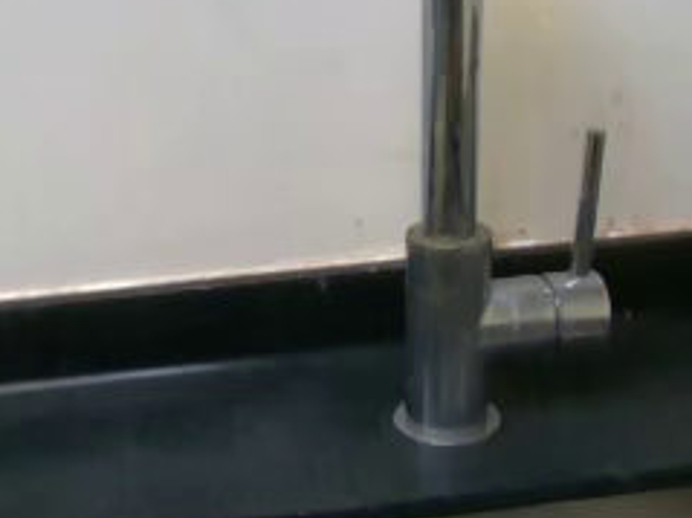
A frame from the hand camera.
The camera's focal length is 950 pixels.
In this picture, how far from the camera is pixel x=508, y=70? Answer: 58.4 cm
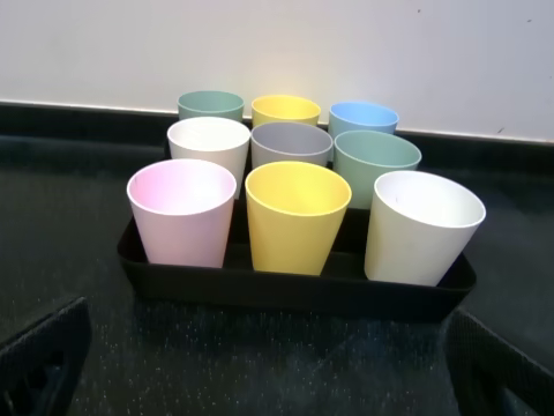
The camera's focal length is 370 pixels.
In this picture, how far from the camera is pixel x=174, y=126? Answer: 34.7 cm
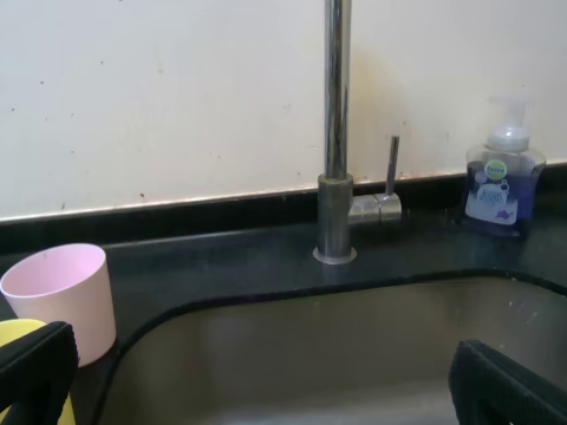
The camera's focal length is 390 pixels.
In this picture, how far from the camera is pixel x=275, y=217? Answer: 58.8 cm
